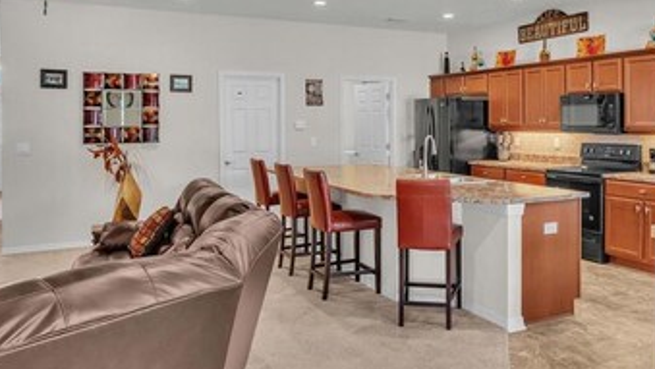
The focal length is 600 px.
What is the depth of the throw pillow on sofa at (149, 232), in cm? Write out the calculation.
Endpoints: (174, 210), (130, 256)
Real size ≈ 38.2 cm
Size in the image = √((174 - 130)² + (256 - 210)²) = 64 px
Depth = focal length × real size / size in the image = 600 × 38.2 / 64 = 358.1 cm
